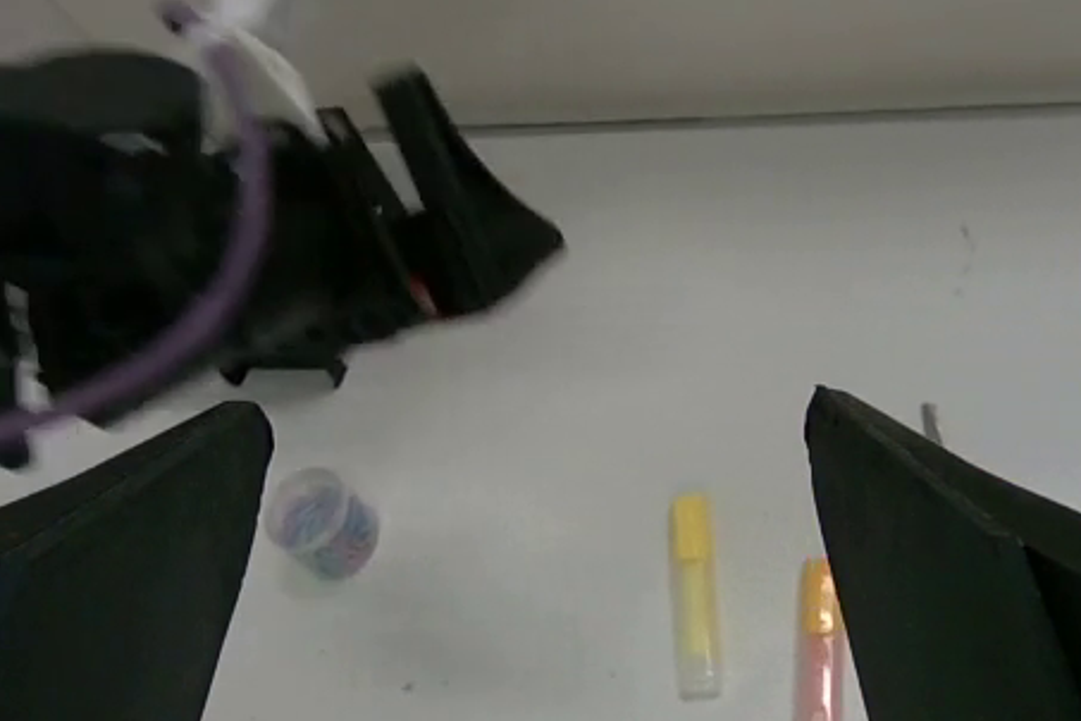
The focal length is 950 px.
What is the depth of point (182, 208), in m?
0.28
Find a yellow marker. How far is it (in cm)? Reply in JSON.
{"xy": [693, 550], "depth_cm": 55.9}
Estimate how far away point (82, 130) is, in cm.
25.6
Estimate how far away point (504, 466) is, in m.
0.65
